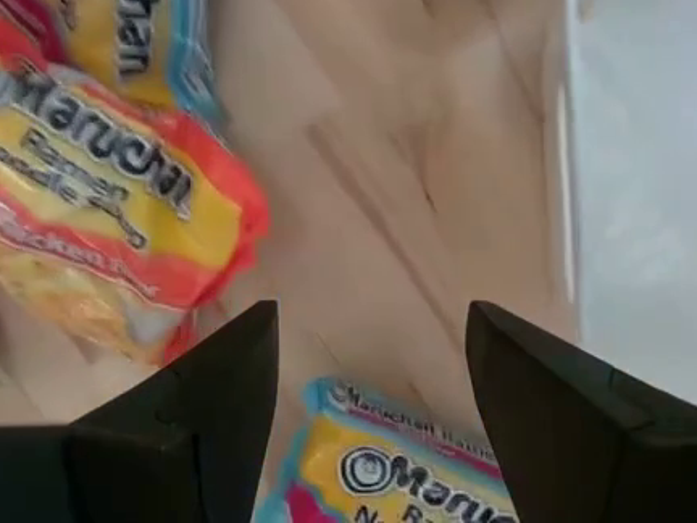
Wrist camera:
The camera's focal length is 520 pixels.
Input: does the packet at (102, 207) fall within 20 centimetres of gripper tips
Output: Yes.
